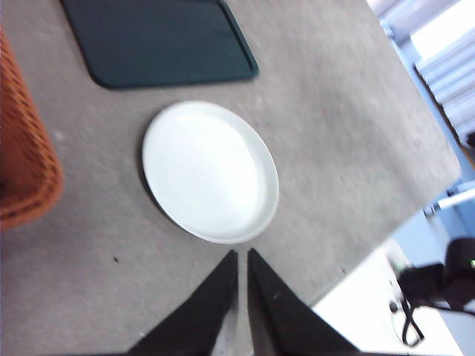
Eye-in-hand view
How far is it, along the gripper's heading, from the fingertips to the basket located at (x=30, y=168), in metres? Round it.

Close to 0.14 metres.

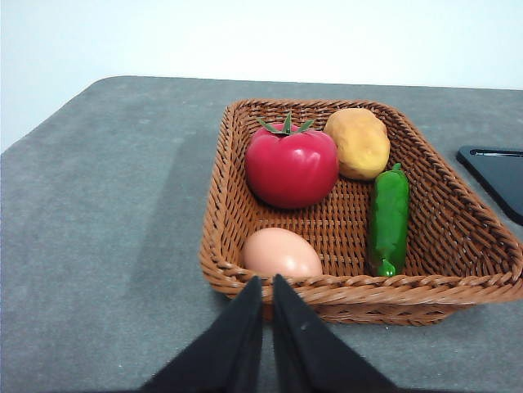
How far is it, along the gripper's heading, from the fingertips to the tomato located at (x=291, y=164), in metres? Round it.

Close to 0.19 metres.

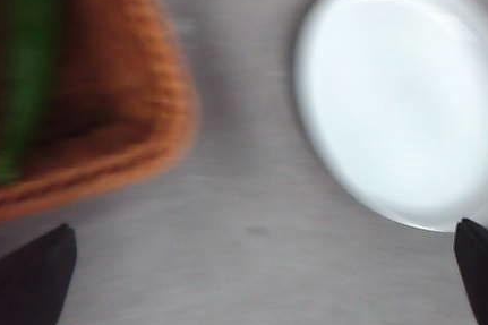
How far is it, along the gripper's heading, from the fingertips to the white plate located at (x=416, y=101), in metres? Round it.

Close to 0.25 metres.

